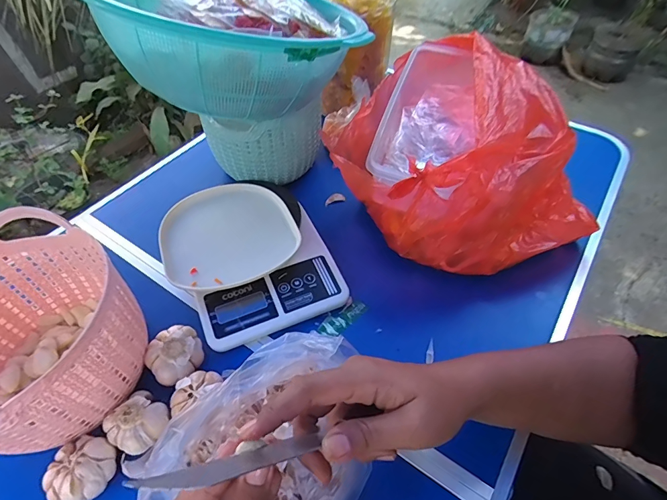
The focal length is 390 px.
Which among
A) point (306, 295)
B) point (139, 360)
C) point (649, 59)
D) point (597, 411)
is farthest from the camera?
point (649, 59)

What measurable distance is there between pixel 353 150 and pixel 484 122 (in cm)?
15.6

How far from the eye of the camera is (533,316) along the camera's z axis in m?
0.438

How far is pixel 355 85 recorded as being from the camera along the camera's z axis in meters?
0.579

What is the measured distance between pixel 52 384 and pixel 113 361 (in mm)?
52

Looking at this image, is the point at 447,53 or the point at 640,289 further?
the point at 640,289

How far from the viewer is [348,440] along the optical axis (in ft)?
0.761

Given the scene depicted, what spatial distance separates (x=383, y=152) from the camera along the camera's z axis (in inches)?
19.37

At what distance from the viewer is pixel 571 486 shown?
0.397m

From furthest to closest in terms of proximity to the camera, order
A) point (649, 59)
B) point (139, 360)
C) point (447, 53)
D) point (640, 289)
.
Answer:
1. point (649, 59)
2. point (640, 289)
3. point (447, 53)
4. point (139, 360)

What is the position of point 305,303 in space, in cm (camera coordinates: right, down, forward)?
(-3.0, 5.8, 42.5)

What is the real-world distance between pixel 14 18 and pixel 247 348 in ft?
5.402

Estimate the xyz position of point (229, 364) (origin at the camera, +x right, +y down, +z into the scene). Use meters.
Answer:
(-0.107, 0.118, 0.399)

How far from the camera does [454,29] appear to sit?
2.353 metres

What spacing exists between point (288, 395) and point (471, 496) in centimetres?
19.9

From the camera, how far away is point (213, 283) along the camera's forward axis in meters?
0.417

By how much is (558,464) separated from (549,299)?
0.174 metres

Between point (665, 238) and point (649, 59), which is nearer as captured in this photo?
point (665, 238)

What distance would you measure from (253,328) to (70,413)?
0.547 feet

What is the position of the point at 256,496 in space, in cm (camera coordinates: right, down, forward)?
(-4.2, 13.6, 21.4)

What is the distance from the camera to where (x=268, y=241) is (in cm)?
45.6

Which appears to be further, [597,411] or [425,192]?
[425,192]

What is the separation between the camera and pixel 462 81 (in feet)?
1.655
